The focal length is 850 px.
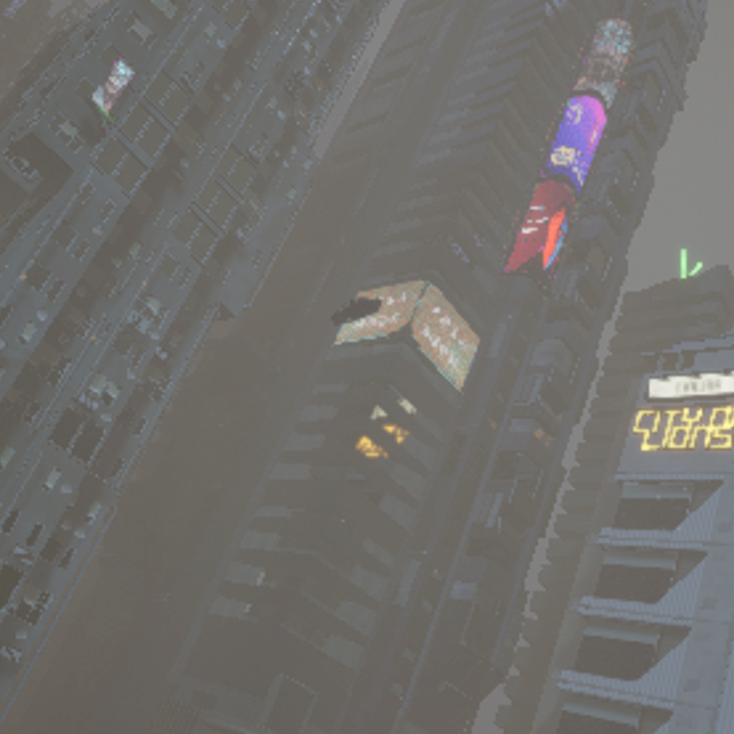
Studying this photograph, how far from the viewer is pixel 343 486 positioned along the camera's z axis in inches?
2496

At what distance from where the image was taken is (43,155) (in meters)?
51.2

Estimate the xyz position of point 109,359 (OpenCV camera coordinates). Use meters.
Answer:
(-14.83, -0.20, 49.87)

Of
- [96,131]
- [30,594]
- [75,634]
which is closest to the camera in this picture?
[30,594]

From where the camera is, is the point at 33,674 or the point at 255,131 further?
the point at 33,674

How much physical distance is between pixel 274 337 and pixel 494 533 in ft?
86.2

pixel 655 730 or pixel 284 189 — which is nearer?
pixel 655 730

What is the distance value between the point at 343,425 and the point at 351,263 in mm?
18394

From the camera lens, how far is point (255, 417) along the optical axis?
7111 cm

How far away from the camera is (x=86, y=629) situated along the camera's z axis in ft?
219

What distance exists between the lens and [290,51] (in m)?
62.6

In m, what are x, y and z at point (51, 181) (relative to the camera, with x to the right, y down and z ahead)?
(-18.97, -10.87, 53.27)

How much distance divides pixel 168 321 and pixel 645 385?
1655 inches

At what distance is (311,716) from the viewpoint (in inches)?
2326

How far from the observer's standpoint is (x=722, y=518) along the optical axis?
6103cm

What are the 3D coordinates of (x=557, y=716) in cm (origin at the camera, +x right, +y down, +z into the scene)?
(1469, 2705, 6232)

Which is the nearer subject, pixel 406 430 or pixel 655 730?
pixel 655 730

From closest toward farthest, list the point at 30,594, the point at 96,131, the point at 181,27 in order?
the point at 30,594 → the point at 96,131 → the point at 181,27

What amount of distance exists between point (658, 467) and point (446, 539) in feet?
59.2

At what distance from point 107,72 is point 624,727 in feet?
178

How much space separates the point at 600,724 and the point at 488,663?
9.77 meters

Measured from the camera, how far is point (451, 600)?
215 feet

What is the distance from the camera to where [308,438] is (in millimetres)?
69975
